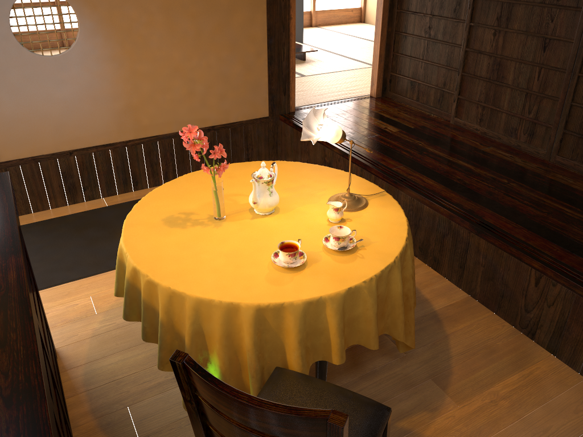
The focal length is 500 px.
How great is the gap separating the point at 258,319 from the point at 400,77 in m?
3.60

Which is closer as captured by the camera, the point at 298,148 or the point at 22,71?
the point at 22,71

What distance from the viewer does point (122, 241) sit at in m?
2.16

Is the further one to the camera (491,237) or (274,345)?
(491,237)

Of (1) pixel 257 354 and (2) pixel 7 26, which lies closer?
(1) pixel 257 354

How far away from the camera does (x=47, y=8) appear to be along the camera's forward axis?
41.0ft

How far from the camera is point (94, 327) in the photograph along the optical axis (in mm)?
2698

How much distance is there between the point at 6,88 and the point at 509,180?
341 centimetres

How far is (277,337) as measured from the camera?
187 cm

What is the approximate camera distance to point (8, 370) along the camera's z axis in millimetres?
1149

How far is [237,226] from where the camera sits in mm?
2274

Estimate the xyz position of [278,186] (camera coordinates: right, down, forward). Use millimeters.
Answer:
(-67, -92, 2641)

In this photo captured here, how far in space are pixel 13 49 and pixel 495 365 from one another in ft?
11.4

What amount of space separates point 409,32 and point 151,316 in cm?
366

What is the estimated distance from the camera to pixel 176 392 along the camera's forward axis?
7.58ft

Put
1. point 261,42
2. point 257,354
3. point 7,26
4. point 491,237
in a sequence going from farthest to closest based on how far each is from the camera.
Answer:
point 261,42 → point 7,26 → point 491,237 → point 257,354

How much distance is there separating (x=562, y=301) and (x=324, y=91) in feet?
11.2

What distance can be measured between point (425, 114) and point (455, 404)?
2.91m

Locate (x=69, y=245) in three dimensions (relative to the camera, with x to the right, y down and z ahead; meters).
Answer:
(-1.50, 0.28, 3.41)

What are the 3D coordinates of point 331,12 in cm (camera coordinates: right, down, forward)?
(72, -347, 915)

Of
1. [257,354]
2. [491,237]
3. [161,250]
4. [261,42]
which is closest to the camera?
[257,354]

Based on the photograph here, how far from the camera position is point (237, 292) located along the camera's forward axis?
1.85m

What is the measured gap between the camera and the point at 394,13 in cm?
468
